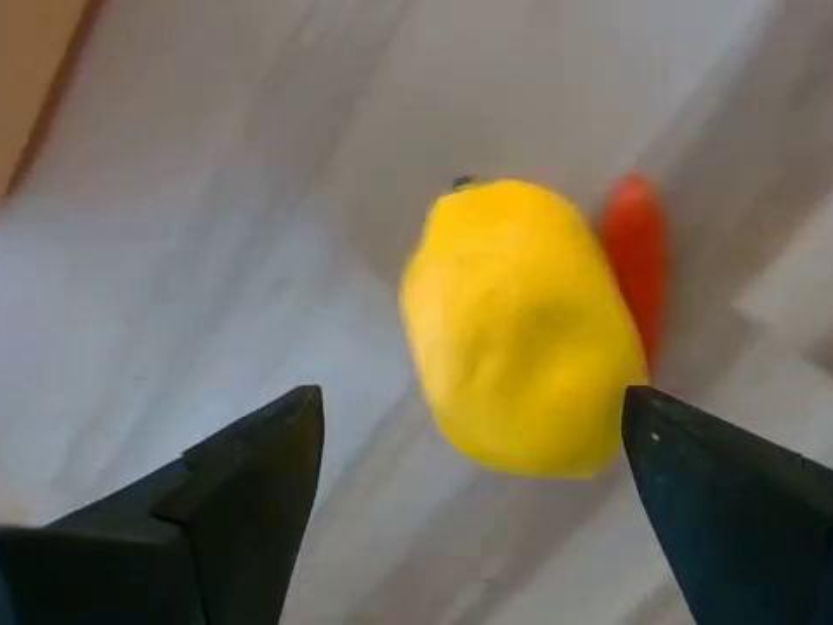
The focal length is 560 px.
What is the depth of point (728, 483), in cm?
7.4
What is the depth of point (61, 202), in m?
0.155
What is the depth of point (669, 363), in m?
0.151
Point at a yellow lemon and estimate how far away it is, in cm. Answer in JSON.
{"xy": [521, 330], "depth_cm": 10.6}
